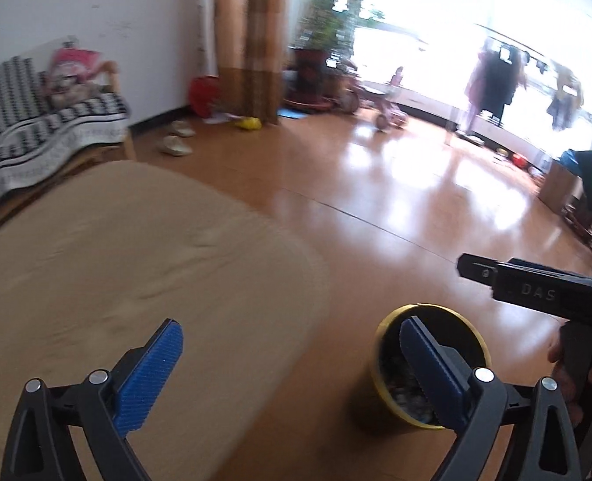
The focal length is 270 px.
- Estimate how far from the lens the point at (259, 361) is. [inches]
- 7.6 inches
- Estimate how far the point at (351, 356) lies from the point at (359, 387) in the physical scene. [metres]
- 0.089 metres
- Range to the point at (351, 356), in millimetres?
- 649 millimetres
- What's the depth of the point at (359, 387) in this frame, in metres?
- 0.583 metres
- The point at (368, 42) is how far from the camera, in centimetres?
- 217.0 centimetres
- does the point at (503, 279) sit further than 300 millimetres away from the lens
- no
